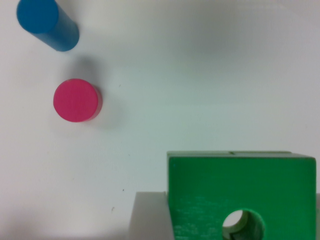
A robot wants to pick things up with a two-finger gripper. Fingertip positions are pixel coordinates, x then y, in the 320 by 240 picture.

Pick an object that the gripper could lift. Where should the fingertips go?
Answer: [[47, 103], [115, 106]]

